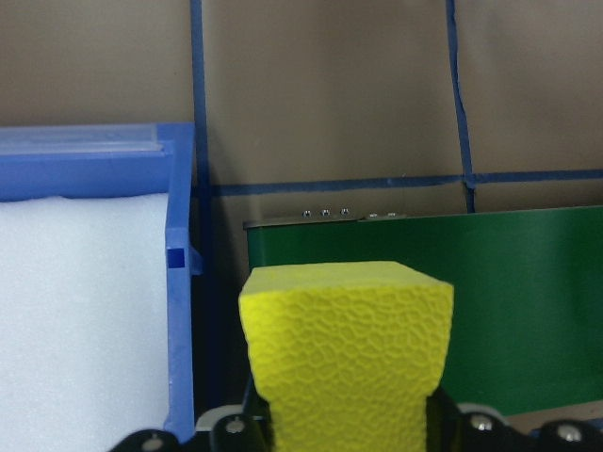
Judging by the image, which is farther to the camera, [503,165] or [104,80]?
[503,165]

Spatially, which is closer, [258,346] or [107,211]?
[258,346]

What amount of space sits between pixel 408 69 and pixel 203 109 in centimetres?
19.5

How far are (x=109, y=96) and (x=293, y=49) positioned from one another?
166 millimetres

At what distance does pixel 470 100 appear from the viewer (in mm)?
421

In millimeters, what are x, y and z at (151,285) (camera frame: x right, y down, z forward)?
(-114, 44, 324)

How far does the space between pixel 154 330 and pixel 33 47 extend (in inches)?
10.23

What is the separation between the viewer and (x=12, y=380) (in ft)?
0.988

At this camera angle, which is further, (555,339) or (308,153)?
(308,153)

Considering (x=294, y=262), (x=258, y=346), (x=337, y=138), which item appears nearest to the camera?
(x=258, y=346)

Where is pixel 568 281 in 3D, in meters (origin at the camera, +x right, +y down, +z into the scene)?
(0.203, 0.042, 0.335)

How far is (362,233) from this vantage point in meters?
0.314

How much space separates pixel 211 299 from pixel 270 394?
24.2 centimetres

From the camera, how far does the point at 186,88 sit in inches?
14.95

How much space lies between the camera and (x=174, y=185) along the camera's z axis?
262 millimetres

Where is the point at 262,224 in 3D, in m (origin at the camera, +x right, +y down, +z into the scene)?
(-0.030, -0.001, 0.304)

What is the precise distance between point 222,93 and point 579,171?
0.352 m

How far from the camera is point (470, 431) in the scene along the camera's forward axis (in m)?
0.104

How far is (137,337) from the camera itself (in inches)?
12.51

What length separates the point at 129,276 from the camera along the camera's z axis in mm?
322

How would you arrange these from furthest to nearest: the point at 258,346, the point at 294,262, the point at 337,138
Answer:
the point at 337,138 > the point at 294,262 > the point at 258,346

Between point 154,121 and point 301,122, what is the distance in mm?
128

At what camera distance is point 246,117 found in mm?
385
